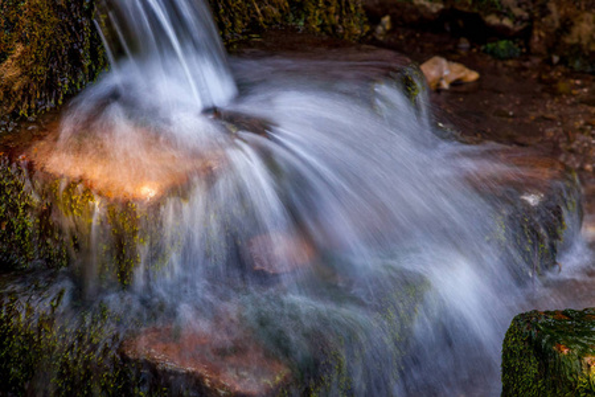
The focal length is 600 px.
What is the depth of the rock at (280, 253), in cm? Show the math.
Opposite edges: (250, 259), (312, 247)
True span ≈ 34.8 cm
Span in the image = √((312 - 250)² + (259 - 247)²) = 63 px
Depth = focal length × true span / span in the image = 600 × 34.8 / 63 = 331.4 cm
